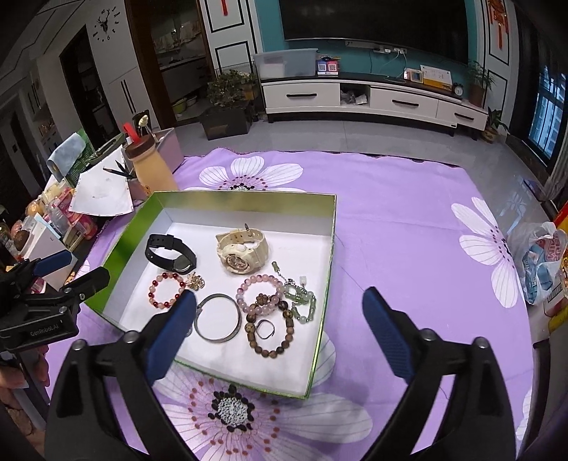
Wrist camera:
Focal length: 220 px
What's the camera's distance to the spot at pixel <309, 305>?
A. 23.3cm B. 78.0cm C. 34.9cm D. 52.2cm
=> A
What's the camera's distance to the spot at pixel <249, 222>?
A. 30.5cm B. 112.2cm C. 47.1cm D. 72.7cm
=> A
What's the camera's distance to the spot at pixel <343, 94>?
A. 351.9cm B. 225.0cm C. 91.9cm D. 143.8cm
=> D
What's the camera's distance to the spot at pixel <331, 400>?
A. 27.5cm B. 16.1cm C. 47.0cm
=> B
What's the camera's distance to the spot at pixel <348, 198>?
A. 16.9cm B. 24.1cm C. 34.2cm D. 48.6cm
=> C
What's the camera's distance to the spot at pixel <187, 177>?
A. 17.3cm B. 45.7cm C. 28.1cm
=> B
